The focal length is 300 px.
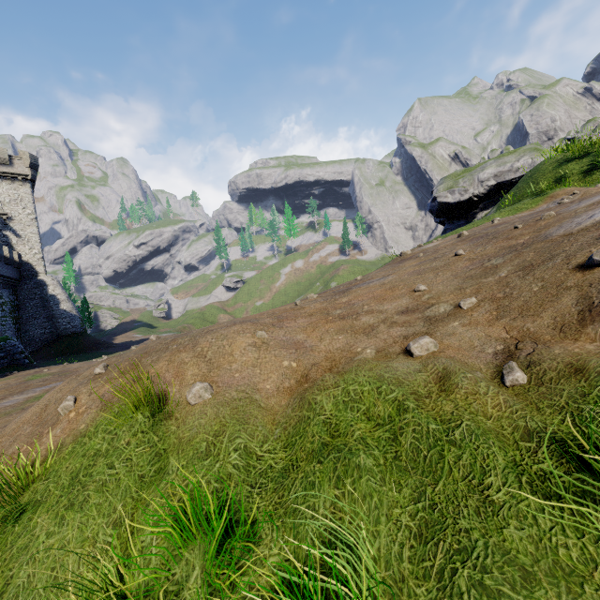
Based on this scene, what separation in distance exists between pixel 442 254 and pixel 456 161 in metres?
86.2

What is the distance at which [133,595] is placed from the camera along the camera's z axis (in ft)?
7.38

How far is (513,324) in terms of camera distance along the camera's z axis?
336 cm

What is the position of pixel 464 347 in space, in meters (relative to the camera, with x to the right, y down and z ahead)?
(1.83, 0.53, 3.34)

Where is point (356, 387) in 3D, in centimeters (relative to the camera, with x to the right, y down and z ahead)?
(60, 92, 315)

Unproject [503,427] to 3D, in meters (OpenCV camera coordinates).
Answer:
(1.53, 0.96, 2.24)

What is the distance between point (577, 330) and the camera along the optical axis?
2.83m

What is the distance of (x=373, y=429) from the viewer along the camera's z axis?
277cm

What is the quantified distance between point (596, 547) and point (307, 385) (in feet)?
8.41

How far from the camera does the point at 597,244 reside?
369cm

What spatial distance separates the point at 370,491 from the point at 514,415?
1.22 meters

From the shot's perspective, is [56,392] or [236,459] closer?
[236,459]

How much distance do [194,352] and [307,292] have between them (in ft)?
226

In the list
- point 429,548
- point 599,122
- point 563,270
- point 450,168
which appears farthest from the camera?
point 450,168

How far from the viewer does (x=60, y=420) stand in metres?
4.11

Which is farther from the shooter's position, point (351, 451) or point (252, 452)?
point (252, 452)

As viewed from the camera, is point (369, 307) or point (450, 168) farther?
point (450, 168)

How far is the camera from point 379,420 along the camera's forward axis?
2812 millimetres

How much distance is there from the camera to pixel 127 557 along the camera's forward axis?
2.49m

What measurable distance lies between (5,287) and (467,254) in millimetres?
43430

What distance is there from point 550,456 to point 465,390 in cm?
70

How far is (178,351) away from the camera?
15.0 ft

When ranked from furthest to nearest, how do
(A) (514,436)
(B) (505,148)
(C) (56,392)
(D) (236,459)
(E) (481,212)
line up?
(B) (505,148) > (E) (481,212) > (C) (56,392) > (D) (236,459) > (A) (514,436)
